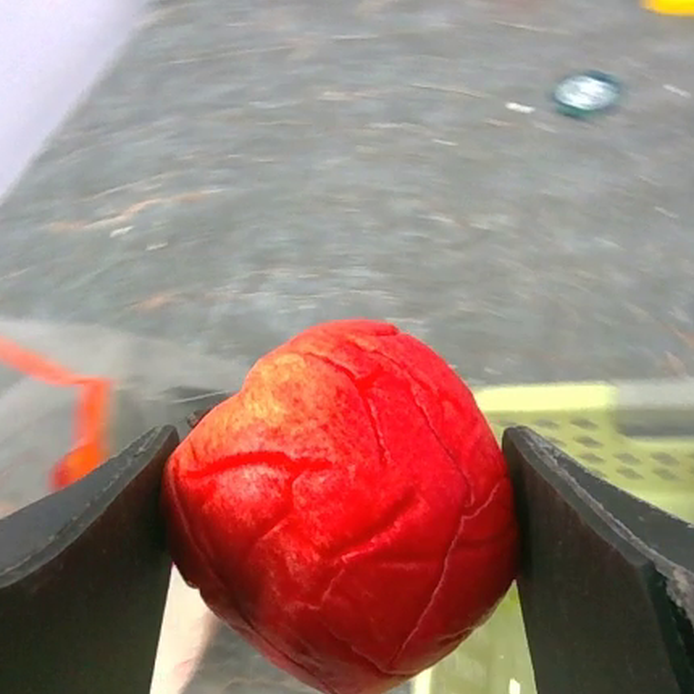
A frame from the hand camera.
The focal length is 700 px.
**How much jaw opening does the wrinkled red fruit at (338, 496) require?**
About 5.8 centimetres

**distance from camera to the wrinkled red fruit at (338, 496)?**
About 10.8 centimetres

